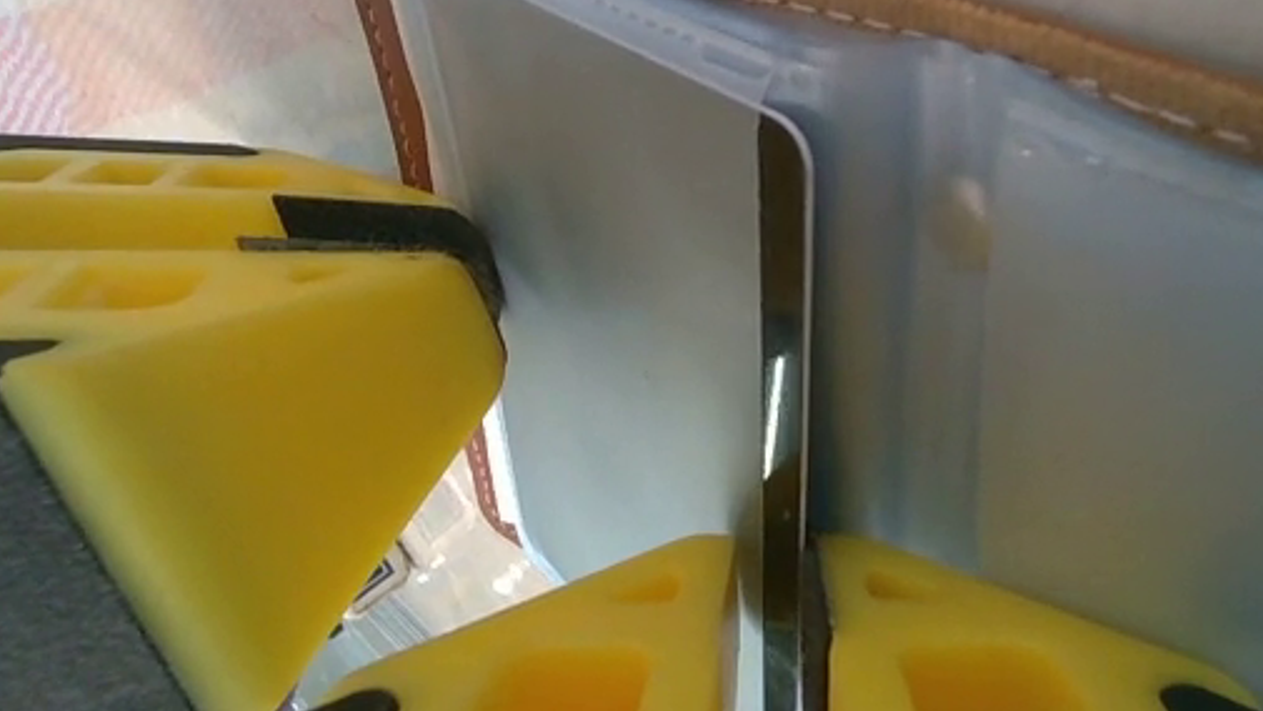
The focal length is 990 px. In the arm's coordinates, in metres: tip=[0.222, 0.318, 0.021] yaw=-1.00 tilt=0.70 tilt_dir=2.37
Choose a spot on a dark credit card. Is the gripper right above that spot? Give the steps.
Dark credit card: pixel (784, 311)
Spot straight below the gripper: (780, 574)
Error right in the image ~ -0.003 m
Error up in the image ~ 0.029 m
Image right, in the arm's axes = (cos(yaw), sin(yaw)) = (cos(-1.00), sin(-1.00)) = (0.540, -0.841)
Image up, in the arm's axes = (-sin(yaw), cos(yaw)) = (0.841, 0.540)
Move = error right * image right + error up * image up = -0.003 * (0.540, -0.841) + 0.029 * (0.841, 0.540) = (0.023, 0.018) m
New position = tip + move = (0.222, 0.318) + (0.023, 0.018) = (0.245, 0.336) m
Length of the move = sqrt(0.023**2 + 0.018**2) = 0.029 m
Lined up (within 0.02 m)? 0.029 >= 0.02, so no
